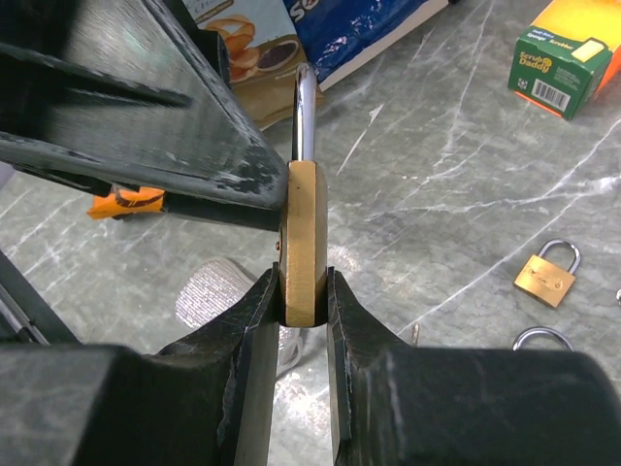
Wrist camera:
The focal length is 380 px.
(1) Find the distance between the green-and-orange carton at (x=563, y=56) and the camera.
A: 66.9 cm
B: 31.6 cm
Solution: B
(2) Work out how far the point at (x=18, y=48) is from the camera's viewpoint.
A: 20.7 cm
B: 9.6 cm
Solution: B
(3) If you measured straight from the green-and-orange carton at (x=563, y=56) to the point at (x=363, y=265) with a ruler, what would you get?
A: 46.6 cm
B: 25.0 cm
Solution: B
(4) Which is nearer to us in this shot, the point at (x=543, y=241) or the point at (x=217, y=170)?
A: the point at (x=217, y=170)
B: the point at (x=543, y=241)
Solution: A
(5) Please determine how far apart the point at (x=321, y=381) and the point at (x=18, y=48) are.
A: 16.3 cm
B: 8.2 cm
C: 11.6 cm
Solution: C
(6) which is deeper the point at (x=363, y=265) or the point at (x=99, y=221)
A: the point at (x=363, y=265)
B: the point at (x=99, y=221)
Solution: B
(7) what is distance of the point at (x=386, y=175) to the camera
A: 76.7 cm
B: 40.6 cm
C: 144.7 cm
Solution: B
